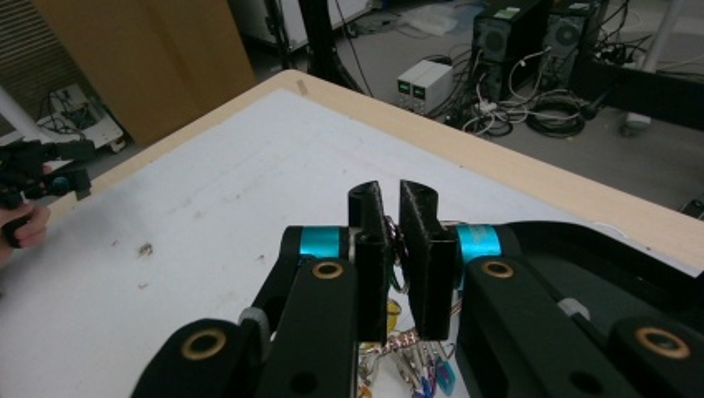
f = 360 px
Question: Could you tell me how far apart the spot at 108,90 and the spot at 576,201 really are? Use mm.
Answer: 1946 mm

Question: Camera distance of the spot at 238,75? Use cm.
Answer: 203.2 cm

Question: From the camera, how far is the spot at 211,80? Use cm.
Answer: 194.5 cm

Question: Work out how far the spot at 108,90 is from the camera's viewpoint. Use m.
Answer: 1.667 m

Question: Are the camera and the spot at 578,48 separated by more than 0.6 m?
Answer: Yes

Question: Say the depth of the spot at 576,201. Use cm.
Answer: 38.3 cm

